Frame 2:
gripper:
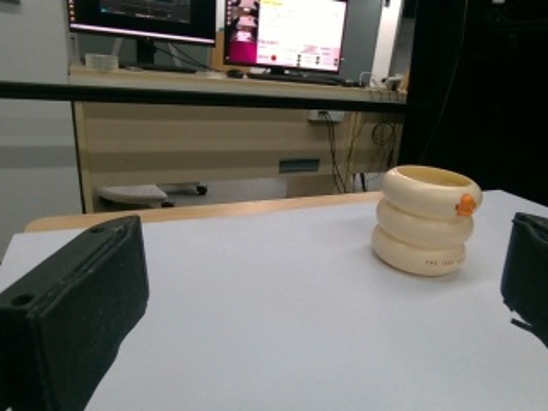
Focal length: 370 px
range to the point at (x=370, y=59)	335 centimeters
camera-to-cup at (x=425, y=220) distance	37 centimeters
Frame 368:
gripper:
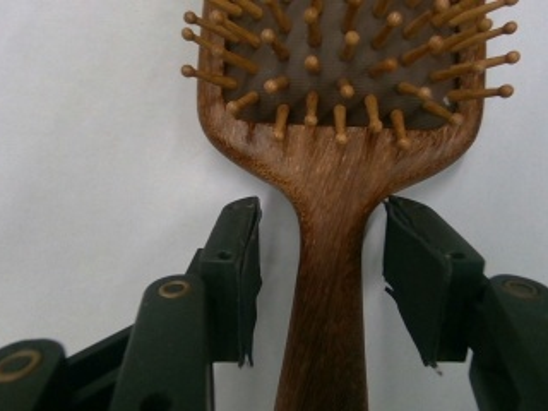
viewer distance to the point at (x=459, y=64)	8 centimeters
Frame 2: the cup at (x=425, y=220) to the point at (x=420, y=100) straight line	141 centimeters
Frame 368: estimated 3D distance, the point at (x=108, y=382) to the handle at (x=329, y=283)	5 centimeters
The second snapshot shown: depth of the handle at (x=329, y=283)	9 centimeters
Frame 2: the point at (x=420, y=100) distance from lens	160 centimeters
